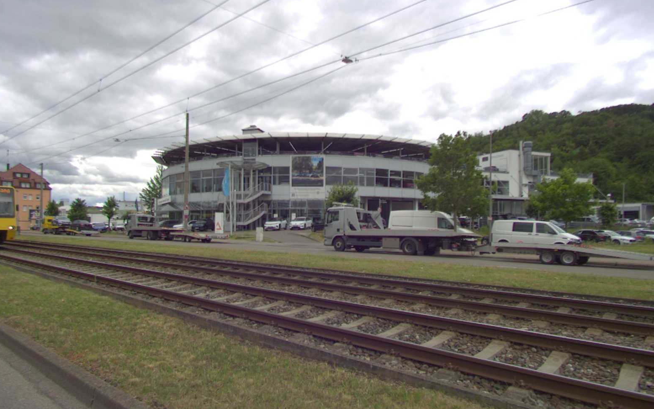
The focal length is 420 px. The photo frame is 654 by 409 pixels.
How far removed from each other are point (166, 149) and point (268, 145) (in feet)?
52.8

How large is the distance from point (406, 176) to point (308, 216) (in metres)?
19.4

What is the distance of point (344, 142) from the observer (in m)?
58.8

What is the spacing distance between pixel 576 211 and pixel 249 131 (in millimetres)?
38583

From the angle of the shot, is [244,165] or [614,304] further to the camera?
[244,165]

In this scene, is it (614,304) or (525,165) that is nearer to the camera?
(614,304)

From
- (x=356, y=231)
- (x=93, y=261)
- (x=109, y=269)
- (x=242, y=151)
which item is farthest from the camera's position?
(x=242, y=151)

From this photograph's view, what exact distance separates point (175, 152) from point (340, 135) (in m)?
28.6

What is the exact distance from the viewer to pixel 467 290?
8848 mm

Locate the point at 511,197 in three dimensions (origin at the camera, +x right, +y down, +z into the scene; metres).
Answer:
(29.00, -0.98, 68.49)

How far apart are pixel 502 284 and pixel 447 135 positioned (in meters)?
18.8

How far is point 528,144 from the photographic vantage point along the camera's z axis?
244 ft

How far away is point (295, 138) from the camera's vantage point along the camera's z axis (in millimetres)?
56700

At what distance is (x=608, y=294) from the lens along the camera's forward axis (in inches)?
323

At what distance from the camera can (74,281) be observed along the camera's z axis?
10.5m

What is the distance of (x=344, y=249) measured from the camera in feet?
78.2

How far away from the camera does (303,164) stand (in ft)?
181

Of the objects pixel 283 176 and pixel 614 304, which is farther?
pixel 283 176

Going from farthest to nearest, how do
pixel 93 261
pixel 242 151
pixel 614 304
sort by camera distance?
pixel 242 151 > pixel 93 261 > pixel 614 304

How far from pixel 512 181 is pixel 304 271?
228 feet

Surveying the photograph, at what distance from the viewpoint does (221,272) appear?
38.9ft

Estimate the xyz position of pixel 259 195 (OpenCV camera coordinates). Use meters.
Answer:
(-8.51, -1.10, 52.37)

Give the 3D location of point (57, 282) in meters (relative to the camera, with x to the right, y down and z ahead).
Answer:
(-6.54, 1.84, 9.74)
